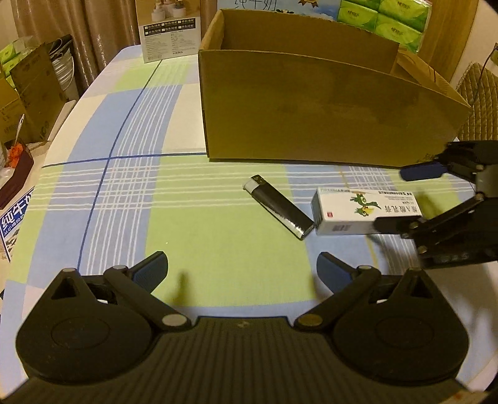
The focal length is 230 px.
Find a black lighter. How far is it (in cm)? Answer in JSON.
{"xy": [278, 210], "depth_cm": 22.0}
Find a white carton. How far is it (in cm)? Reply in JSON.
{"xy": [358, 210], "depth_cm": 19.9}
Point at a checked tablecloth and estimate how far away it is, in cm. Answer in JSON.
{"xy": [217, 239], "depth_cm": 20.7}
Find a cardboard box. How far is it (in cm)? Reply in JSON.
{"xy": [311, 112], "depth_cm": 20.3}
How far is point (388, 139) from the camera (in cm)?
22.7
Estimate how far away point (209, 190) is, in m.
0.239
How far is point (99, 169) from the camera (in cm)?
24.9
